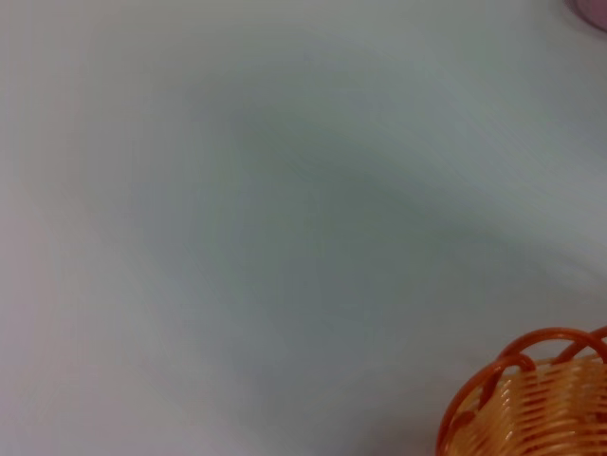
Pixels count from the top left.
the surface at (x=281, y=150) z distance from camera:
25.7 cm
nearer to lens (the surface at (x=116, y=265) / the surface at (x=395, y=14)):
The surface at (x=116, y=265)
depth reading for the surface at (x=126, y=147):
25.7 cm
the surface at (x=428, y=348) camera distance:
22.2 cm
the surface at (x=68, y=237) camera depth:
24.0 cm
distance from camera to the surface at (x=169, y=414):
21.2 cm
distance between the surface at (x=281, y=150) and the surface at (x=116, y=265):
8.6 cm
